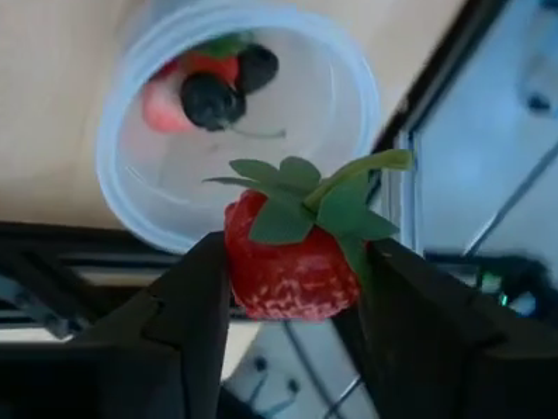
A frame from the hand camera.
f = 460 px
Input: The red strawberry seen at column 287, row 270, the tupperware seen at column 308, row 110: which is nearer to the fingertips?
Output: The red strawberry.
